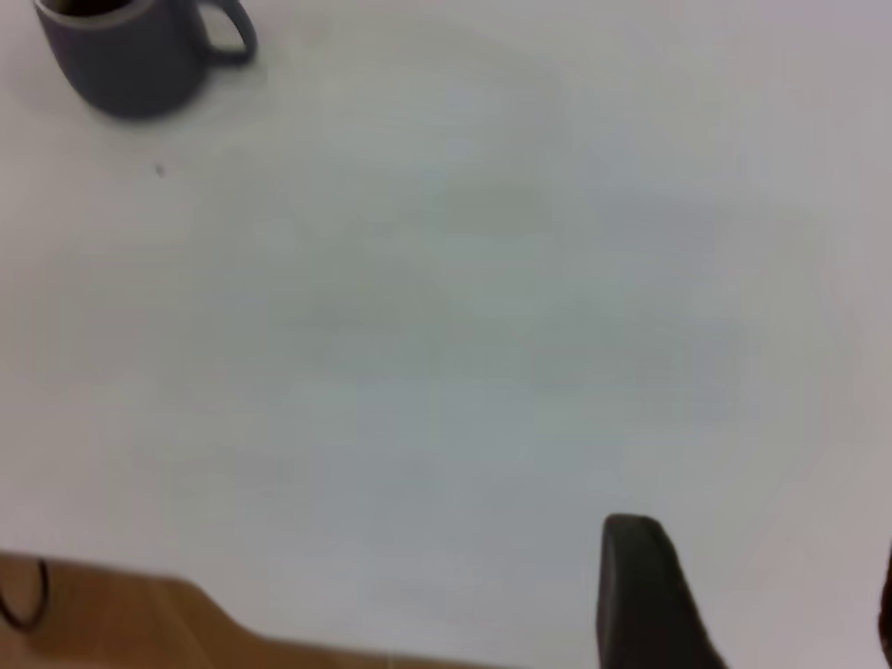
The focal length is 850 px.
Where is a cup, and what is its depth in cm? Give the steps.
Pixel: (133, 63)
Endpoints: (56, 59), (254, 59)
Size in the image = 254 - 56 = 198 px
Actual size ~ 12.6 cm
Distance from the camera = focal length * actual size / size in the image = 850 * 12.6 / 198 = 54.1 cm
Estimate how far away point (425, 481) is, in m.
0.478
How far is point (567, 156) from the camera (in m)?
0.560
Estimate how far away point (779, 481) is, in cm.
47.7
